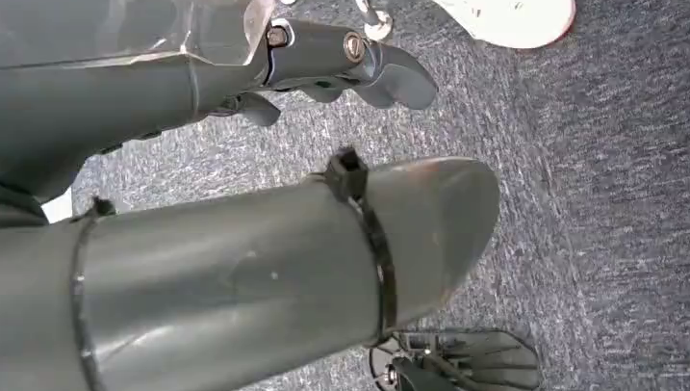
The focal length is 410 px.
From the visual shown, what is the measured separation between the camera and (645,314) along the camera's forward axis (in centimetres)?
49.3

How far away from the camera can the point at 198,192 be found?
0.846m

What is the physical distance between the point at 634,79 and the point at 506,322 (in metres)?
0.346

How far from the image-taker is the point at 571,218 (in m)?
0.536

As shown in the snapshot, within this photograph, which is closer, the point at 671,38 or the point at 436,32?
the point at 671,38

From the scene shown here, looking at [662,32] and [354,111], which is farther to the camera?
[354,111]

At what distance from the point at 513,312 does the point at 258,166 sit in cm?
49.7

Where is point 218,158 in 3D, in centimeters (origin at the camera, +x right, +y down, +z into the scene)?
(-25.5, -7.4, 82.4)

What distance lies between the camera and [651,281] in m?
0.493

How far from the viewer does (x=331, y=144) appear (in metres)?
0.708

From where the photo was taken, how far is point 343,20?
714 mm

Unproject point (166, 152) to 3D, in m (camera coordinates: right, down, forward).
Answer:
(-0.392, -0.094, 0.894)

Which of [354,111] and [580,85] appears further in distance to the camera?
[354,111]

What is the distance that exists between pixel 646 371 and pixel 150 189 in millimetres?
925

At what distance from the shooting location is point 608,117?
528mm

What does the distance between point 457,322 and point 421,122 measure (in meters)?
0.298

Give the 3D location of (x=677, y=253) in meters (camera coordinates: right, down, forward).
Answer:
(0.384, 0.068, 0.485)

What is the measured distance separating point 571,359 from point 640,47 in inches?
15.65

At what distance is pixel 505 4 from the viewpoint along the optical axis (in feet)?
1.799

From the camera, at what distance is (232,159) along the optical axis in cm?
80.8

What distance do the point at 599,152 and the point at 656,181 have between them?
0.070 meters
